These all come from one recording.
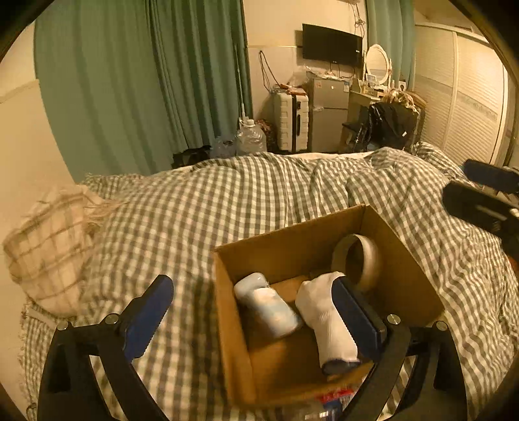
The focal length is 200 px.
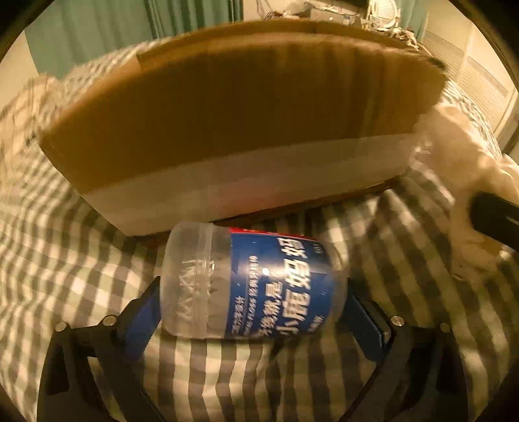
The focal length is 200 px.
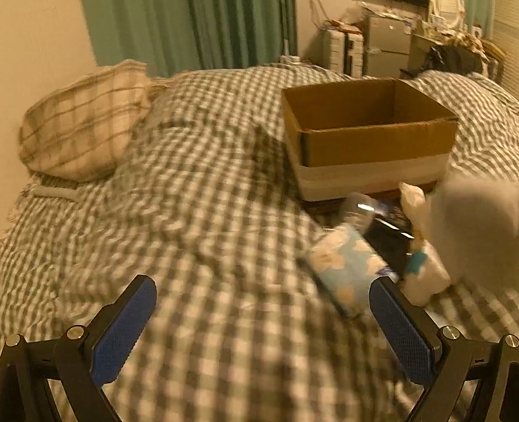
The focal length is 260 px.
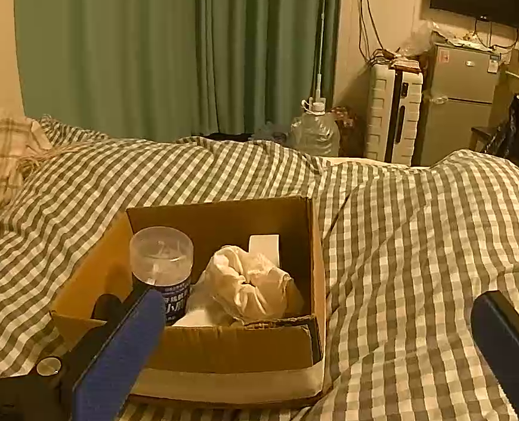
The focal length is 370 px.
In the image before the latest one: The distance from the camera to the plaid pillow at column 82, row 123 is 394 millimeters.
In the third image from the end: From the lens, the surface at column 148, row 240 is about 121 millimeters away.
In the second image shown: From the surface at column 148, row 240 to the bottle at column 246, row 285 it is 80 millimeters.
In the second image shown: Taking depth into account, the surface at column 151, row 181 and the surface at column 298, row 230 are 109 millimeters apart.
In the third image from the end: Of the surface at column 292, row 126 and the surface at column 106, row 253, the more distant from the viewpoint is the surface at column 106, row 253.
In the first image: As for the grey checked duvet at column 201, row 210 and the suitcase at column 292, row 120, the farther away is the suitcase.
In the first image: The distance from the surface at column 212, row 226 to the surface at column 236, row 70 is 2109 millimeters.
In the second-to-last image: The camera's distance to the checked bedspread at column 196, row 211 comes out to 253 millimeters.
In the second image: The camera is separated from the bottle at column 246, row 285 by 79 millimeters.
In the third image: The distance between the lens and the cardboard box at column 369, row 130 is 242 millimeters.
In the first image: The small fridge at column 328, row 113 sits 1636 millimeters from the camera.
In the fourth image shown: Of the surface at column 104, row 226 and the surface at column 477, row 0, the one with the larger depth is the surface at column 477, row 0.
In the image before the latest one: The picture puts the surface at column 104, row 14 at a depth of 679 millimeters.
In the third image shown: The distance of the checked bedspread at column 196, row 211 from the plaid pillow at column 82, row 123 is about 358 millimeters.
